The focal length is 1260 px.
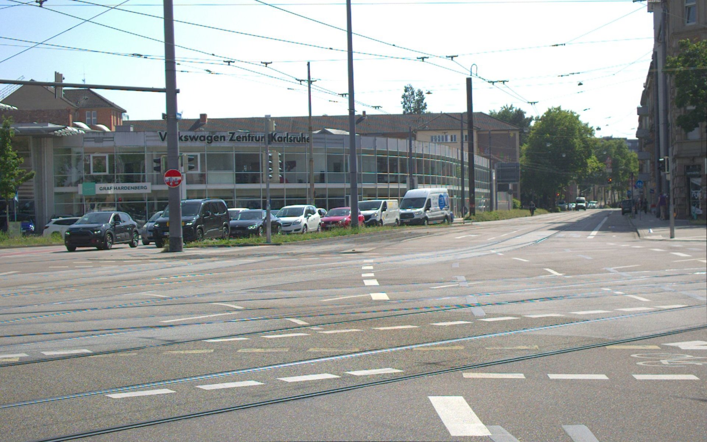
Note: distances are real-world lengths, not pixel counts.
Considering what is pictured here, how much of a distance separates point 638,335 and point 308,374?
4.20m

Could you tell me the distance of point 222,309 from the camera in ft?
57.9

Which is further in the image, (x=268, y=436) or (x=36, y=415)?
(x=36, y=415)

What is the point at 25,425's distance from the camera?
27.3 ft

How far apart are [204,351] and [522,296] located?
762 cm

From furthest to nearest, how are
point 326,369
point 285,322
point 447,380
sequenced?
1. point 285,322
2. point 326,369
3. point 447,380

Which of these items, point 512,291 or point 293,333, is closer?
point 293,333

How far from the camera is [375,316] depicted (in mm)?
16071

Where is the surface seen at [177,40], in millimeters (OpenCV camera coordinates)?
(-5735, -5753, 41599)

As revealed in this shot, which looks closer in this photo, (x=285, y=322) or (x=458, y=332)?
(x=458, y=332)

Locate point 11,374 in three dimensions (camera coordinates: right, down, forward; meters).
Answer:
(-2.97, 1.37, 11.01)

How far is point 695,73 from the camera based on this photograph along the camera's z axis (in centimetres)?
6768

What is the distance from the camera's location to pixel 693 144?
7820cm

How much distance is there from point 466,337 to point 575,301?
4.93 m

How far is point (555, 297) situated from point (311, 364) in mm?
8094

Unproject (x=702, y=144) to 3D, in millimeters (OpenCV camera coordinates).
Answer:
(21613, -4417, 77629)

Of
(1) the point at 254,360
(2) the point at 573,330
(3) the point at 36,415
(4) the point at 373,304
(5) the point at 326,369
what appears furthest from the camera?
(4) the point at 373,304

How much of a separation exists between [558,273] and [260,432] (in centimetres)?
1754

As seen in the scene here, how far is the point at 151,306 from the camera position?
18714mm

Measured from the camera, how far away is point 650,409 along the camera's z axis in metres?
8.87

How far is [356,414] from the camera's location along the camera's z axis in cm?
861

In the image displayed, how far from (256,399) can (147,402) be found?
796 mm

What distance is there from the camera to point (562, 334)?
13555mm
